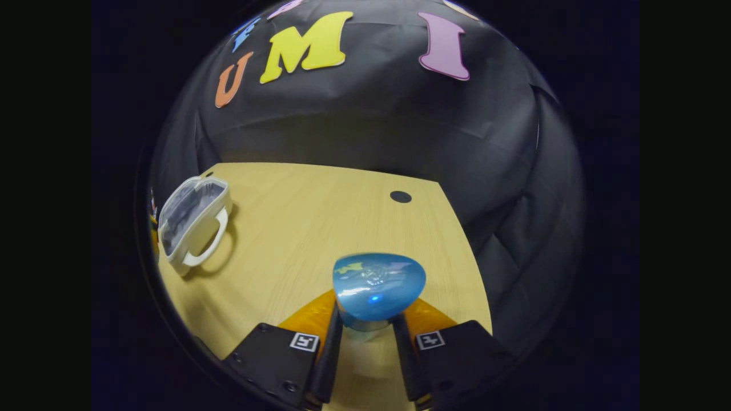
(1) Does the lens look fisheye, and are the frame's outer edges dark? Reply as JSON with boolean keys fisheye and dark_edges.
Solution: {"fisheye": true, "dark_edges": true}
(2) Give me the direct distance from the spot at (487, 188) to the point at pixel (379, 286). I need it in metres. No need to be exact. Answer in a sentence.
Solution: I get 0.72 m.
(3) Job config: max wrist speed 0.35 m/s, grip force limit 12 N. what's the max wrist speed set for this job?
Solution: Max wrist speed is set to 0.35 m/s.
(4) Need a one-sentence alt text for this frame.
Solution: Fisheye view of a gripper holding a shiny blue object over a light wood surface, with colourful letters on a black backdrop behind.
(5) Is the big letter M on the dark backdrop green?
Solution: No, the M on the backdrop is yellow.
